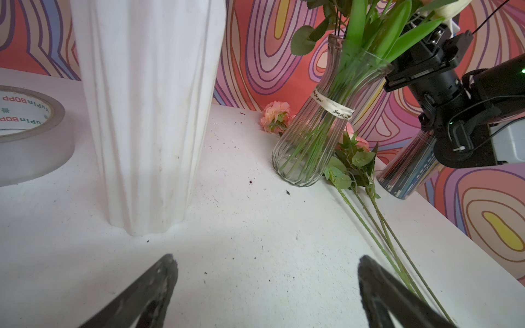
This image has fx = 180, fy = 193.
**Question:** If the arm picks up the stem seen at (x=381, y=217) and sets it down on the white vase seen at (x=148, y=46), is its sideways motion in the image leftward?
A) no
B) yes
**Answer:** B) yes

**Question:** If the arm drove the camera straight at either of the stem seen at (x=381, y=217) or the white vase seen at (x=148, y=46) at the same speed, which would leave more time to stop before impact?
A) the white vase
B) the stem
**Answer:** B) the stem

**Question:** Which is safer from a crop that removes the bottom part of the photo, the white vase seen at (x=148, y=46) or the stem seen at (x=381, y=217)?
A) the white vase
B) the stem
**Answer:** A) the white vase

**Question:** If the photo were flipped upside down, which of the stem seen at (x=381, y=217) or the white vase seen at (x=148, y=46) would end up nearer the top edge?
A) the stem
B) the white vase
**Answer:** A) the stem

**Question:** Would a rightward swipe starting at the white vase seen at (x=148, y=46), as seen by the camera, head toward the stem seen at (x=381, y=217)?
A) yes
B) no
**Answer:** A) yes

